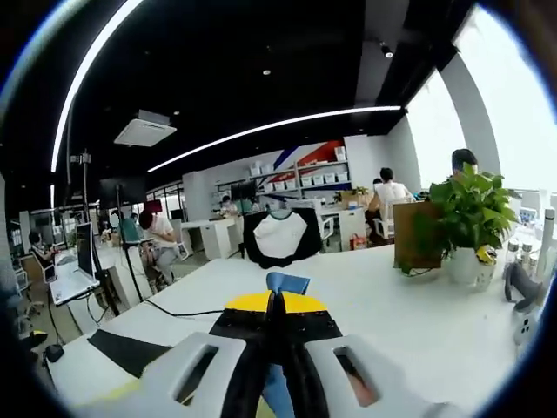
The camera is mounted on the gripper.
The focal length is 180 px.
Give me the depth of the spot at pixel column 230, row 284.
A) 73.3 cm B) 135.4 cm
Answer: A)
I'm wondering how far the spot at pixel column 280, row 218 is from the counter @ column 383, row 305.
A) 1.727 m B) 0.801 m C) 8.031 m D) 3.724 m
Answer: B)
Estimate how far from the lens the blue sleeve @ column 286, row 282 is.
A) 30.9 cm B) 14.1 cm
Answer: B)
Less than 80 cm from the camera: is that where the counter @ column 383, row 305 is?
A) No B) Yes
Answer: B)
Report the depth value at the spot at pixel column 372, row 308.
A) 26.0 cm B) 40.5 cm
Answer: B)
